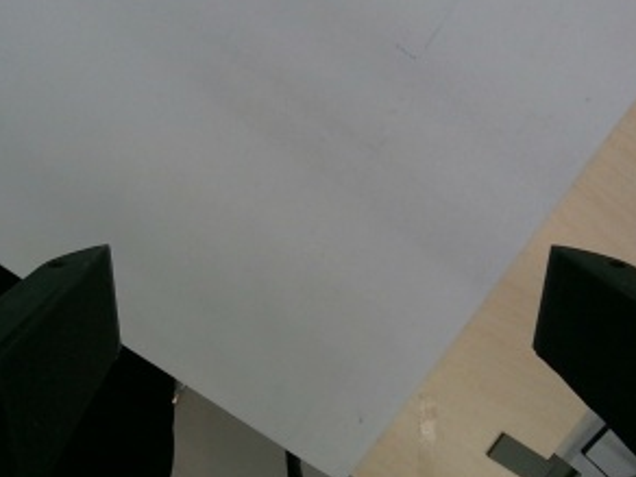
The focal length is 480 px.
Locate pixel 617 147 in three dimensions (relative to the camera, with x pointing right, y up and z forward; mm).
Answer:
(205, 63, 341)

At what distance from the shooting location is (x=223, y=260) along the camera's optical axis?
1.024 ft

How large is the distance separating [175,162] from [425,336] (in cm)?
20.4

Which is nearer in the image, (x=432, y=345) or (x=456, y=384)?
(x=432, y=345)

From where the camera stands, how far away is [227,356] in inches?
12.57

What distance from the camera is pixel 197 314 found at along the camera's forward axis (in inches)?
12.40

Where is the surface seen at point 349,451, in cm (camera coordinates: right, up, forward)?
(2.1, -14.9, 33.3)

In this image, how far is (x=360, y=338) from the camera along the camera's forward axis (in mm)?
324

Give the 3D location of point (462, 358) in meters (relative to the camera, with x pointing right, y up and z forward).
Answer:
(0.104, -0.087, 0.353)

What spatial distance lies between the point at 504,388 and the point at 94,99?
35.1 centimetres

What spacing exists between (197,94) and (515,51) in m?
0.204

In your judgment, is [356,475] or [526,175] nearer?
[526,175]

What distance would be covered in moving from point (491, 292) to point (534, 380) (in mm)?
75

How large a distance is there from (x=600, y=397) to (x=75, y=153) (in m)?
0.309

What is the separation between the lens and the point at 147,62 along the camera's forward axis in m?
0.295

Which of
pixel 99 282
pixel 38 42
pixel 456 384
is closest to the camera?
pixel 99 282

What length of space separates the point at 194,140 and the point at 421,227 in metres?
0.159

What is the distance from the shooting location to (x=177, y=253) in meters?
0.310

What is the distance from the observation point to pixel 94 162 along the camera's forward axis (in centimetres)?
30.0

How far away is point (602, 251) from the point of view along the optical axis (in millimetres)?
349

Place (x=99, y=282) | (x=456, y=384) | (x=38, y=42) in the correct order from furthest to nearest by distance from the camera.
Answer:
(x=456, y=384) > (x=38, y=42) > (x=99, y=282)

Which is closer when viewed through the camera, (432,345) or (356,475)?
(432,345)

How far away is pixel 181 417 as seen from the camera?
3.444ft
